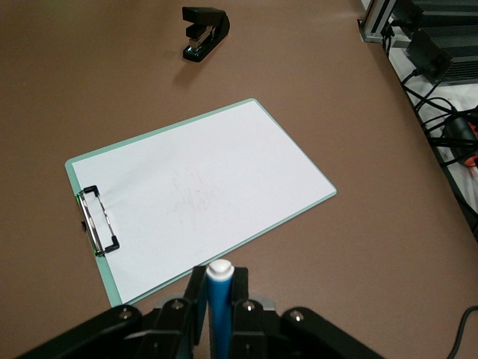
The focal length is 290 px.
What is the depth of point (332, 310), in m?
0.310
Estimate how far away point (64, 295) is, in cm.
29.6
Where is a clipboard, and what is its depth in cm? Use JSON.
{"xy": [176, 194], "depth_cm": 37.5}
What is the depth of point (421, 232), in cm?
37.6
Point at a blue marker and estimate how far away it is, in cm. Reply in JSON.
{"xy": [219, 272], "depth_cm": 14.5}
